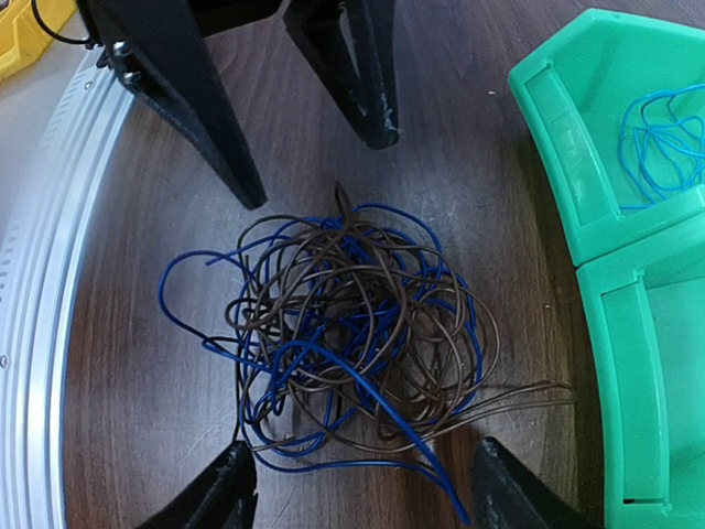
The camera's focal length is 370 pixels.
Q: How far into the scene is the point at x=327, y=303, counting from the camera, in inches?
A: 6.7in
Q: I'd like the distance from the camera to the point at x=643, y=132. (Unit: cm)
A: 19.3cm
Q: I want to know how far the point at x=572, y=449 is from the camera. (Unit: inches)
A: 5.7in
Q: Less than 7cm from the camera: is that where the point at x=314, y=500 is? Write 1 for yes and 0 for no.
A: 0
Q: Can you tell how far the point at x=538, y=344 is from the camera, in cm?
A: 16.4cm
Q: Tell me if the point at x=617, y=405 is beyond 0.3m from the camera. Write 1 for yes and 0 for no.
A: 0
